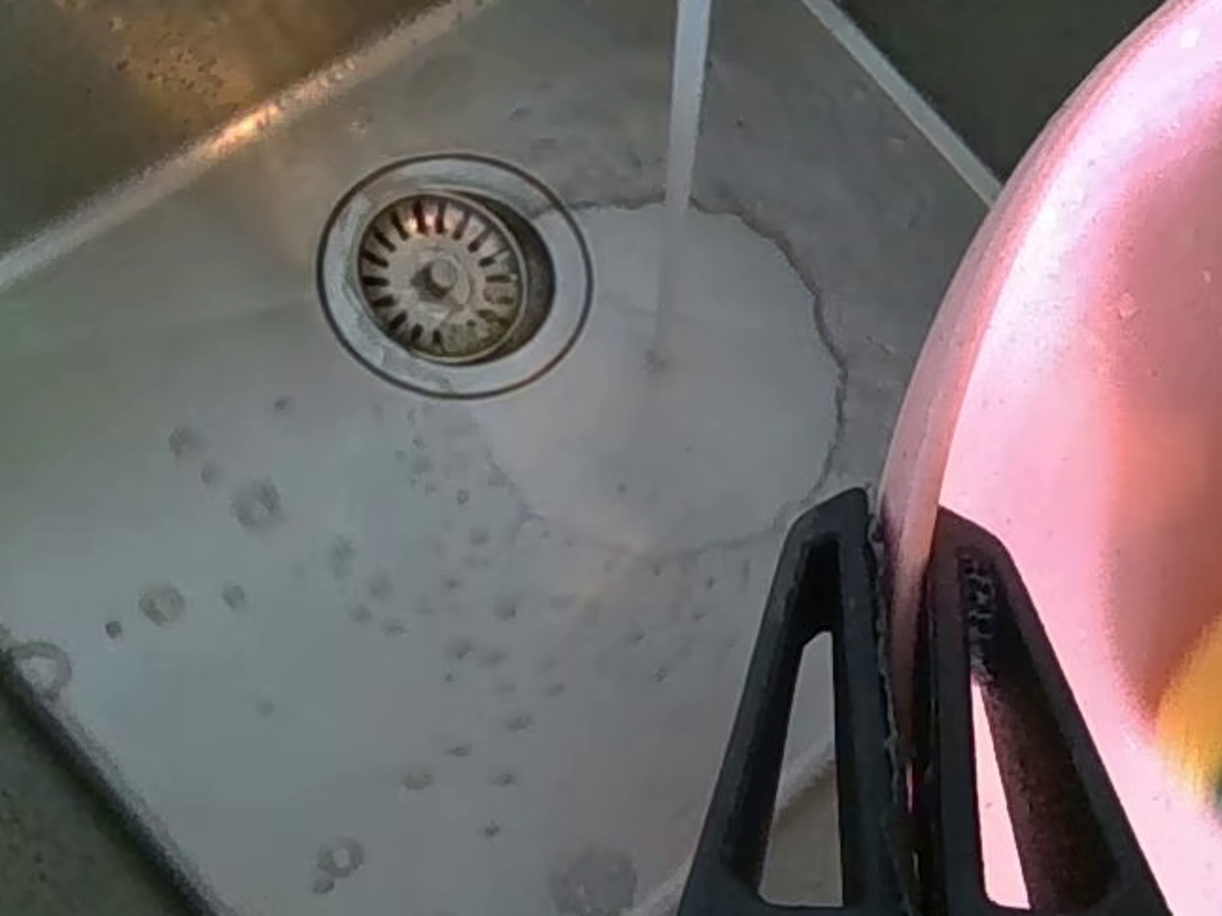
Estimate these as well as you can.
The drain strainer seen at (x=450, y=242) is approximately 11.5 centimetres in width.
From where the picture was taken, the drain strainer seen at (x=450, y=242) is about 55.2 centimetres away.
